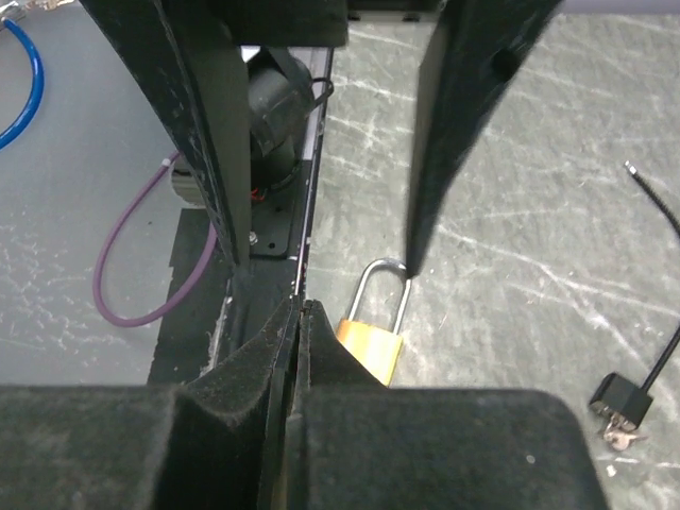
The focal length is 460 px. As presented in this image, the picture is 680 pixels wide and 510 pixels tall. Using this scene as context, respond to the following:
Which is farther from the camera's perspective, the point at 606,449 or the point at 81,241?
the point at 81,241

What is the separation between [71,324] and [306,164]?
0.278 metres

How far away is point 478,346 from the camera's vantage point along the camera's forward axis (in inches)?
15.99

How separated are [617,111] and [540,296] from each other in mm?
243

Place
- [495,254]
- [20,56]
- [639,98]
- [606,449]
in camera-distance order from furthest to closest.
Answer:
[20,56] > [639,98] > [495,254] > [606,449]

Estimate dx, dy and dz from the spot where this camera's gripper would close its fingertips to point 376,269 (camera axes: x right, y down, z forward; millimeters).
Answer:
(47, -4, 291)

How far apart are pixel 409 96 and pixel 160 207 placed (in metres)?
0.300

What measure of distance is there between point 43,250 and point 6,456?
1.667ft

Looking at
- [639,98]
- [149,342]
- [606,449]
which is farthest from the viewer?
[639,98]

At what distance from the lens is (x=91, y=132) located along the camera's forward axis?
514mm

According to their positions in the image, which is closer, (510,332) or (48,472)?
(48,472)

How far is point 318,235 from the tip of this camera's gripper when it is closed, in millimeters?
309

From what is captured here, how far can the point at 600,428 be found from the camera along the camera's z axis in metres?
0.375

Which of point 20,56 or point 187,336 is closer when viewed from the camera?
point 187,336

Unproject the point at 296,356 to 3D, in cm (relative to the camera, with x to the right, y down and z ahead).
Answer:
(-0.9, 2.1, 9.7)

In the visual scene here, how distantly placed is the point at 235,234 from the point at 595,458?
14.09 inches

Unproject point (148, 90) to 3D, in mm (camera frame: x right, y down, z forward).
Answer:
(-49, -42, 115)

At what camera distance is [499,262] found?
0.438 metres

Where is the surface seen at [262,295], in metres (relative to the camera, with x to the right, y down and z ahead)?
(-0.073, 0.038, 0.430)

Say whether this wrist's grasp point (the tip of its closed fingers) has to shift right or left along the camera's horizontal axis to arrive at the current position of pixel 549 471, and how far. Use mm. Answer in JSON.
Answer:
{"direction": "right", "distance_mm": 26}

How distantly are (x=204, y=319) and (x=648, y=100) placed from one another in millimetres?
523

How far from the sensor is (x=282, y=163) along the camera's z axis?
1.447ft

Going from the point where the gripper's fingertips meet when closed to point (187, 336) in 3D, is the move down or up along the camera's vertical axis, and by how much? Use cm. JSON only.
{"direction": "down", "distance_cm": 5.5}

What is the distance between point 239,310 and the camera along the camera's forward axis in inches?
16.66

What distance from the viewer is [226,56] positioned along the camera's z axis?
0.469ft

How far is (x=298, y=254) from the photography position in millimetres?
446

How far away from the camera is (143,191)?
1.554 feet
